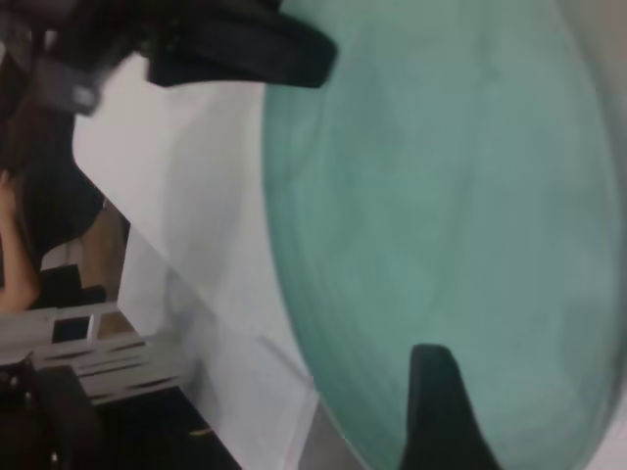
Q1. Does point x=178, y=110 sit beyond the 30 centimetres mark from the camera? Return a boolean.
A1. true

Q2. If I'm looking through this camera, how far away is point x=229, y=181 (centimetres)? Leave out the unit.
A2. 49.6

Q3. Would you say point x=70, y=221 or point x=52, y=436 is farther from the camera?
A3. point x=70, y=221

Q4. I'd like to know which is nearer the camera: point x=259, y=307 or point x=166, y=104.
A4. point x=259, y=307

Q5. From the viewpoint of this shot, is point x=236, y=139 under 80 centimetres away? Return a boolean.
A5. true

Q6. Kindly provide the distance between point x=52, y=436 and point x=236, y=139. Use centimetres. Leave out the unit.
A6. 25.8

